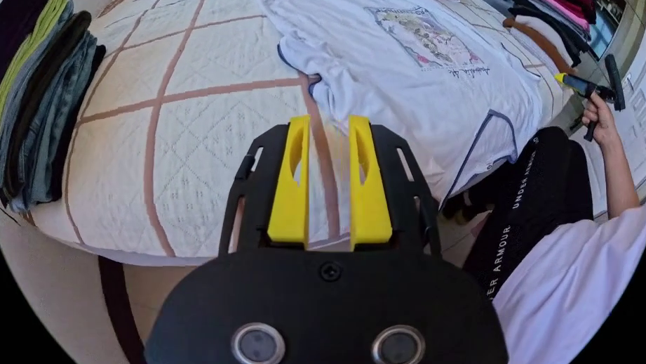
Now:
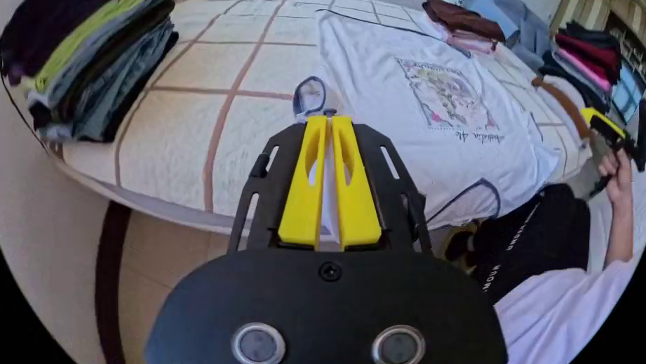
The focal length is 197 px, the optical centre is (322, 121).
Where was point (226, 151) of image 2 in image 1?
[164, 182]
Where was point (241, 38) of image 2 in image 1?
[169, 30]
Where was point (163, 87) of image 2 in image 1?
[91, 116]
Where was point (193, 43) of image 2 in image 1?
[119, 52]
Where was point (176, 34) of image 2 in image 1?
[102, 48]
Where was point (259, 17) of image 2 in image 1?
[190, 1]
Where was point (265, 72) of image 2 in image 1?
[195, 63]
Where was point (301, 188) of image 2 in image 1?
moved
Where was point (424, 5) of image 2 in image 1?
out of view
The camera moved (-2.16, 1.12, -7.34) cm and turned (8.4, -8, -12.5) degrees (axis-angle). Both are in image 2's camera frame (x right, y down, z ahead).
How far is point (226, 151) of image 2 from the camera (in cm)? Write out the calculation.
Match in image 1: (164, 182)
Lens distortion: too large to triangulate
Estimated depth ≈ 23.9 cm
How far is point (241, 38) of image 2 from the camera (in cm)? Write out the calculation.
Match in image 1: (169, 30)
Lens distortion: too large to triangulate
Estimated depth ≈ 44.0 cm
